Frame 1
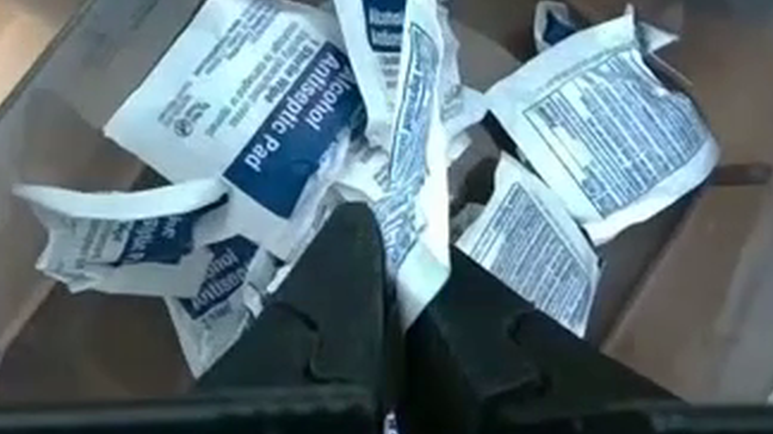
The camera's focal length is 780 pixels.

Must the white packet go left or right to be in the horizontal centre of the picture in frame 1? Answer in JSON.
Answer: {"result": "left"}
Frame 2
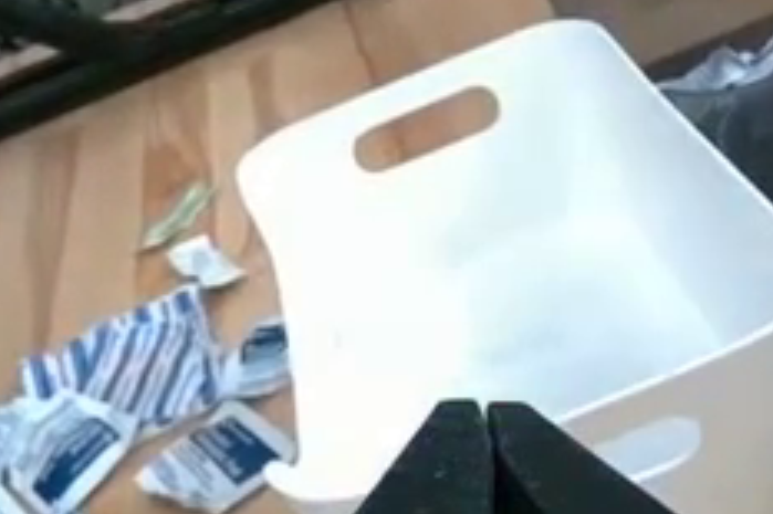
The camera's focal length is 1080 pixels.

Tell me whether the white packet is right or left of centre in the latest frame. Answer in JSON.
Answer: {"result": "left"}
